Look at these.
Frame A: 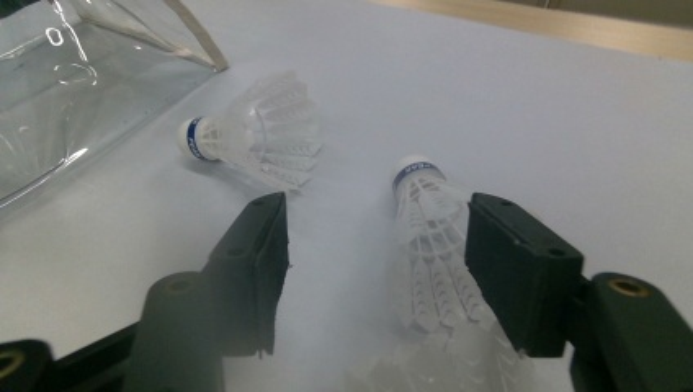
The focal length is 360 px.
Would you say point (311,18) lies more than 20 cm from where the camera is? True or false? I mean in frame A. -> true
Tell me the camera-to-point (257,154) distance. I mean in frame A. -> approx. 21.5 cm
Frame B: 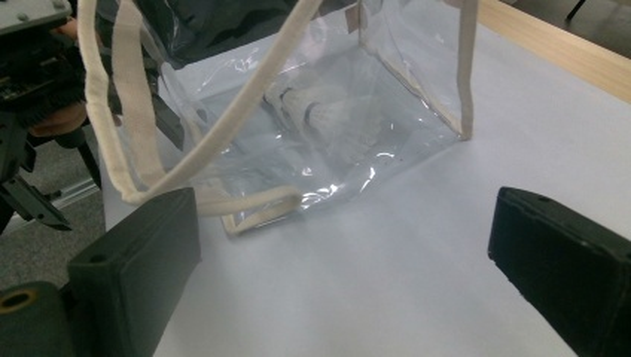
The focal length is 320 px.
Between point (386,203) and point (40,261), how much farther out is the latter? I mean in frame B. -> approx. 82.3 cm
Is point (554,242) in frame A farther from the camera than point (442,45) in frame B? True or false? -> false
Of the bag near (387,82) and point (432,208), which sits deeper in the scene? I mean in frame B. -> the bag near (387,82)
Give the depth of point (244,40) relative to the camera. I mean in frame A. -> approx. 31.4 cm
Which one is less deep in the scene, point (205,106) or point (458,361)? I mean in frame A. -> point (458,361)
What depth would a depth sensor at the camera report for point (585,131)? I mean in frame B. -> approx. 30.1 cm
